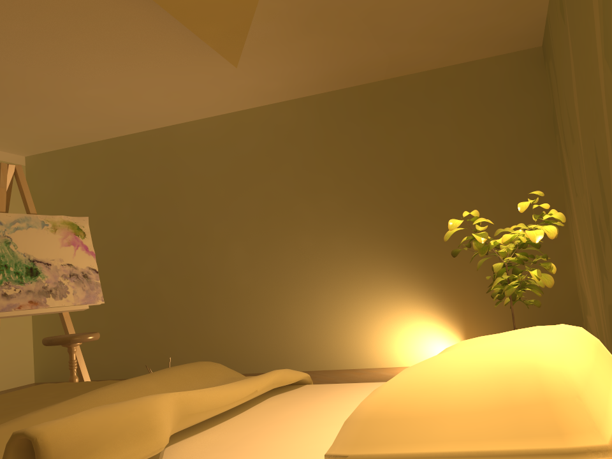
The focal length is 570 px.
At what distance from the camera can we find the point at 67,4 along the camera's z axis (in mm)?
3143

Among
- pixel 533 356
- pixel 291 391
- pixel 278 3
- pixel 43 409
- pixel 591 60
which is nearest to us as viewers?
pixel 533 356

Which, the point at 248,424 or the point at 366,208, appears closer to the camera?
the point at 248,424

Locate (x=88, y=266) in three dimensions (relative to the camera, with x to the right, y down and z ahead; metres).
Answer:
(-1.69, 0.29, 4.40)

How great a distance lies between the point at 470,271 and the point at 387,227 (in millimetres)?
751

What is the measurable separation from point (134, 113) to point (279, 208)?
1.56 metres

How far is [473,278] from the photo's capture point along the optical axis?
447 centimetres

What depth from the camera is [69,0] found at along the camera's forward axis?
3.10m

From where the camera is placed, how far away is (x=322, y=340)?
4.84 meters

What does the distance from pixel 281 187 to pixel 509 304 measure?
2.14 metres

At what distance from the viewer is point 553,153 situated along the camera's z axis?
433cm

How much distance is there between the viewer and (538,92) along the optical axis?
4390mm

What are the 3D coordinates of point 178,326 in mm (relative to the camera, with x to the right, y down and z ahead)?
(-1204, 916, 5324)

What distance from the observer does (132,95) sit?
461cm

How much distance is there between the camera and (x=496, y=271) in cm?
187

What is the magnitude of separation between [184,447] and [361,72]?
12.6 feet

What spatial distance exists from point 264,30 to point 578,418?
332 cm

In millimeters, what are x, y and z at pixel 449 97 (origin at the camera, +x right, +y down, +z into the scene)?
(1173, -1075, 4616)

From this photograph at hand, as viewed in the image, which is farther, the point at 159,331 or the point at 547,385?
the point at 159,331

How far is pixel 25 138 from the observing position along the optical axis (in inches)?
215

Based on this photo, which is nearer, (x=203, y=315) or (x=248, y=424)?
(x=248, y=424)

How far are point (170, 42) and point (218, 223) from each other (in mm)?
1931

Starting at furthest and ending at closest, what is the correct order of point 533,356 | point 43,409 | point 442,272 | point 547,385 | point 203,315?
point 203,315
point 442,272
point 43,409
point 533,356
point 547,385
